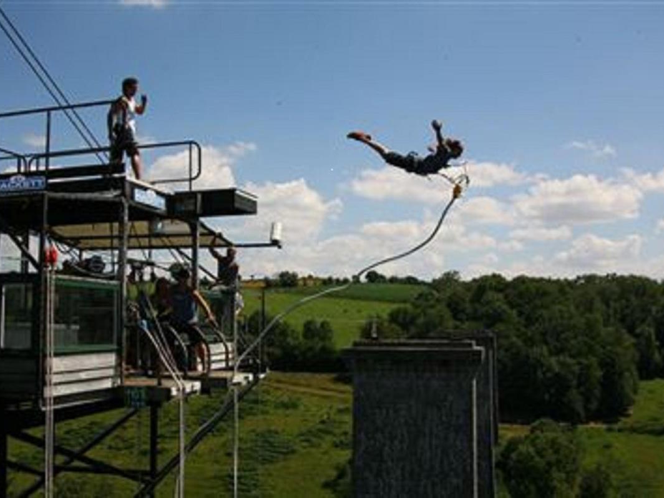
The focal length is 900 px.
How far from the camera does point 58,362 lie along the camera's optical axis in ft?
38.9

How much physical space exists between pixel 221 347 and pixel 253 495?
189 ft

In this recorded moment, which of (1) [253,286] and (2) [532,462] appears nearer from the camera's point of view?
(1) [253,286]

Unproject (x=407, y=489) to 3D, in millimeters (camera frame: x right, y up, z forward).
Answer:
(645, -2049, 7702)

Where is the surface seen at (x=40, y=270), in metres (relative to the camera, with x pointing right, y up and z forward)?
(-3.74, -0.28, 11.56)

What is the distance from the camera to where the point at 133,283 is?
15.7 m

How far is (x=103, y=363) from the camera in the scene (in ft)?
42.1

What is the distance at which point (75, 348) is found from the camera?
12.2m

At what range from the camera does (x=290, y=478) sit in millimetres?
77955

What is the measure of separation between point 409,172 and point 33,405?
6097mm

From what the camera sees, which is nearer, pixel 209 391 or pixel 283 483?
pixel 209 391

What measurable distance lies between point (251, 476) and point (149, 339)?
66436mm

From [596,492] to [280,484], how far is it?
25502mm

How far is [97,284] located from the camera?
41.7ft

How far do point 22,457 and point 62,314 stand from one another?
7261 cm

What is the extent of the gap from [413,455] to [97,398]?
638cm

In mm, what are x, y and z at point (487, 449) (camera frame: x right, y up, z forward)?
(1892, -2431, 11006)

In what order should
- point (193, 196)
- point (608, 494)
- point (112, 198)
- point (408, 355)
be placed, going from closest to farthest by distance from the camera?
point (408, 355), point (112, 198), point (193, 196), point (608, 494)

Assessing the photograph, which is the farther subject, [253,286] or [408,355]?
[253,286]

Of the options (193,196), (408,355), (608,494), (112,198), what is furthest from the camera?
(608,494)

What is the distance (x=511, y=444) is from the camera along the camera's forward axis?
243ft

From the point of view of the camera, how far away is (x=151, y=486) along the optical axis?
1489cm

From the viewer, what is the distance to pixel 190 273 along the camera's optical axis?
51.3 feet
